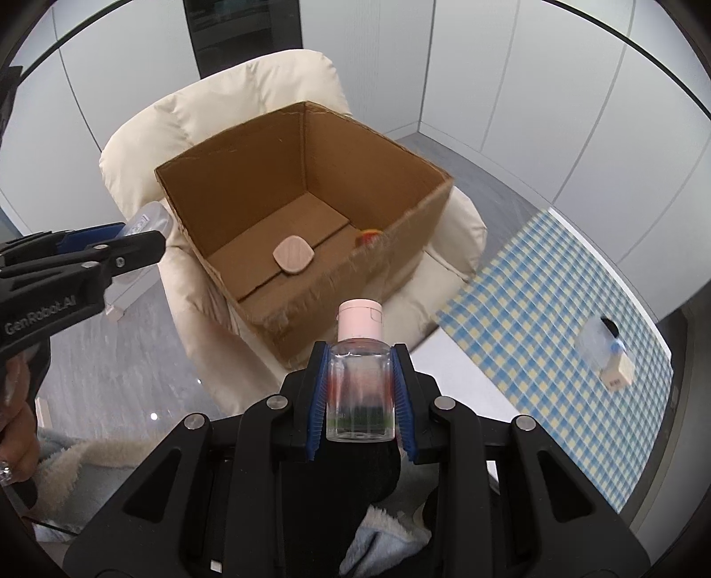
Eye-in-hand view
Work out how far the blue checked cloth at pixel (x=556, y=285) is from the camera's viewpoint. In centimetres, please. 41.3 cm.
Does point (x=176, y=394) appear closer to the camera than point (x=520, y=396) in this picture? no
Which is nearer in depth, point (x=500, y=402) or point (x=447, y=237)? It's point (x=500, y=402).
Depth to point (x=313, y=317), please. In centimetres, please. It's roughly 24.6 cm from the lens.
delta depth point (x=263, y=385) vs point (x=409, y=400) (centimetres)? Close to 24.7 cm.
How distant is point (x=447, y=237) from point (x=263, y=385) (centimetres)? Best guess: 37.2 cm.
